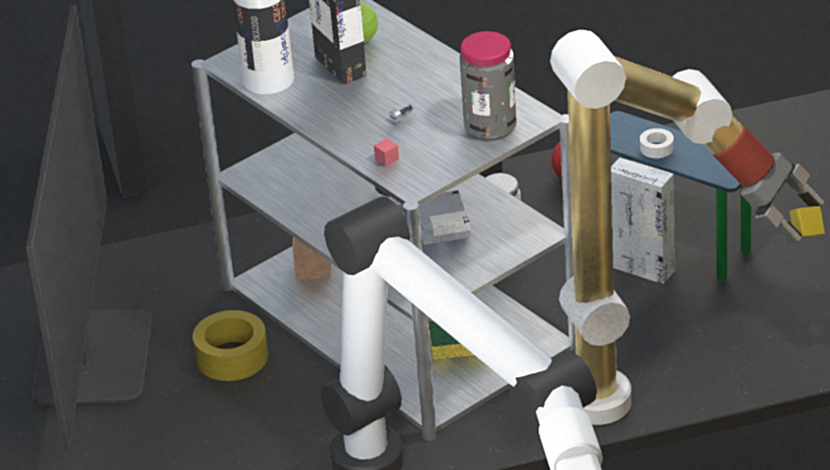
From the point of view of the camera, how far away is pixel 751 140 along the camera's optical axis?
4.247 metres

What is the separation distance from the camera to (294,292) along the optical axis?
4.613 m

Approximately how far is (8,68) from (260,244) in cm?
185.8

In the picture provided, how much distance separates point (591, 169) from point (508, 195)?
37.6 cm

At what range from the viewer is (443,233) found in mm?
4338

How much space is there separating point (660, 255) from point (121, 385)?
33.66 inches

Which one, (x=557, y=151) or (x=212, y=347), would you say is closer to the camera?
(x=212, y=347)

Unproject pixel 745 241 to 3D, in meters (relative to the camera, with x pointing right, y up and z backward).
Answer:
(0.520, -0.010, -4.614)

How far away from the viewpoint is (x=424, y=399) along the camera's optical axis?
427.8 centimetres

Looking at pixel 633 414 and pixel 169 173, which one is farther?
pixel 169 173

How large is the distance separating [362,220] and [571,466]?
44.0 cm

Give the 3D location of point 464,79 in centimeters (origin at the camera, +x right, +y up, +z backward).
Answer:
(7.0, 21.9, -414.1)

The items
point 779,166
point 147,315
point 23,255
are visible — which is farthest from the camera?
point 23,255

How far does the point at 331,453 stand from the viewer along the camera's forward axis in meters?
4.270

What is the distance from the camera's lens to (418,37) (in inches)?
173.57

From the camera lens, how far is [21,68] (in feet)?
21.098

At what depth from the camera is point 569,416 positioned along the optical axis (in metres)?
3.871

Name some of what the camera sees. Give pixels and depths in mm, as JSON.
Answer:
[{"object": "monitor", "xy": [69, 258], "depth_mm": 4324}]
